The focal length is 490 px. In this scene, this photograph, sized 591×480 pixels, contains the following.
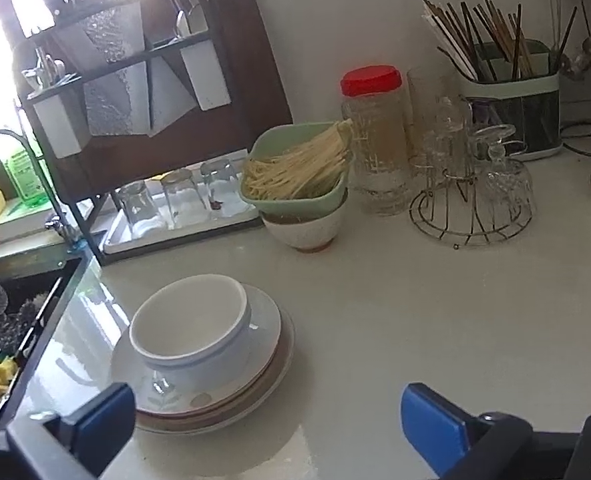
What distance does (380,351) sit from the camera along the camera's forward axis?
1.574ft

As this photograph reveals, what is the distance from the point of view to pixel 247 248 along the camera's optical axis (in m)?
0.690

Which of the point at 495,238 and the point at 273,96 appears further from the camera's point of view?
the point at 273,96

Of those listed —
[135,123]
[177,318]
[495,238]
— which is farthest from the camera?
[135,123]

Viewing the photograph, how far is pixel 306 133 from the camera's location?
2.109ft

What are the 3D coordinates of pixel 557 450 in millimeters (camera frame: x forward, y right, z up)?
(79, 51, -39)

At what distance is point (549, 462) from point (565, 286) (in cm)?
48.1

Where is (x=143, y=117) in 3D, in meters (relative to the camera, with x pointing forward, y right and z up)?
(0.651, -0.209, 0.173)

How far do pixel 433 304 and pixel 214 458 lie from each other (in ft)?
0.913

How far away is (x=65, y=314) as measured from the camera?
2.158 feet

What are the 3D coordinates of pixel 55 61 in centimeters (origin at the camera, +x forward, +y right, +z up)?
(59.2, -32.6, 25.1)

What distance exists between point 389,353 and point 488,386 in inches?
4.18

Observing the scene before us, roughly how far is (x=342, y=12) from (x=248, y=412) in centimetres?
59.3

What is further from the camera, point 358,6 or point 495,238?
point 358,6

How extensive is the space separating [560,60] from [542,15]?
10.1cm

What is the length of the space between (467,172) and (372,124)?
151 mm

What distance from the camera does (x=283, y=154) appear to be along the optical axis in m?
0.618

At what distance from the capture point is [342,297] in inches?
22.01

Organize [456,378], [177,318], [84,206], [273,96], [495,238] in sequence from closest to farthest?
[456,378] < [177,318] < [495,238] < [273,96] < [84,206]

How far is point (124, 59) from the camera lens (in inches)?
23.12

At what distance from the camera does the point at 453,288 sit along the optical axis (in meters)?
0.529

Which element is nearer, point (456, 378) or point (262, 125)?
point (456, 378)

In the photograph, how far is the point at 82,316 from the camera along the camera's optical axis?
0.643 m
